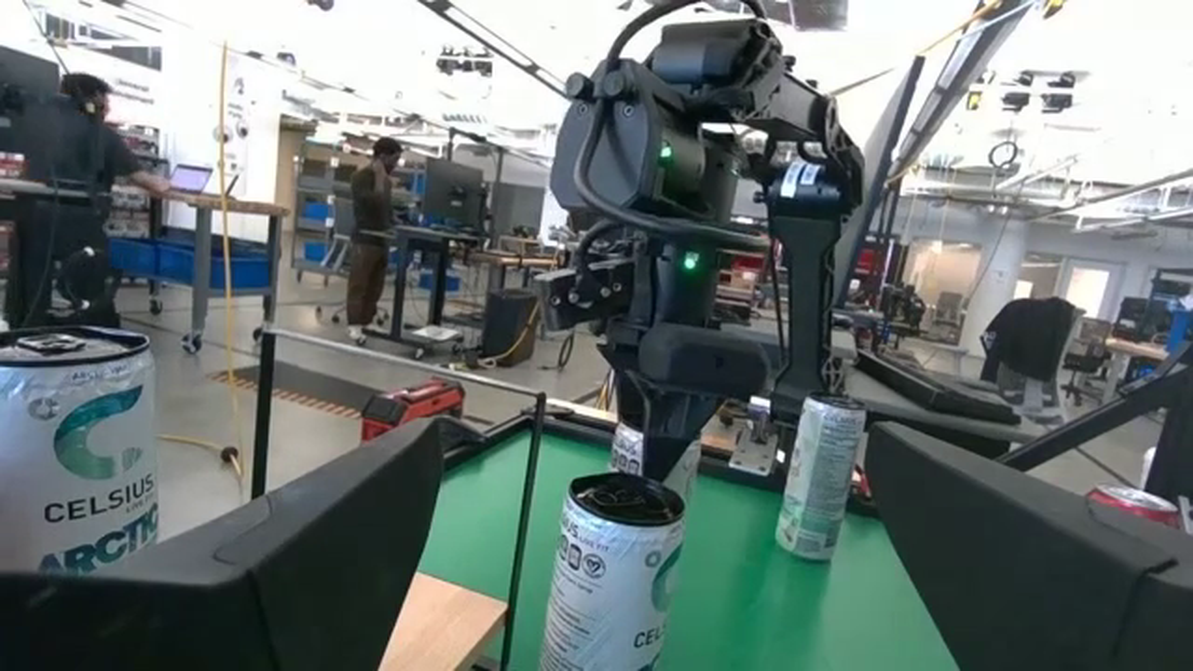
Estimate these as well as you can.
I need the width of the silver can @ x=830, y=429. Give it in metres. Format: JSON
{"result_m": 0.055}
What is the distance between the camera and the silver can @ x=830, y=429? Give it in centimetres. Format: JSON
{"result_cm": 55.5}
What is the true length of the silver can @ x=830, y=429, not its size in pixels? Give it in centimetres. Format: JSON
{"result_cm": 15.4}
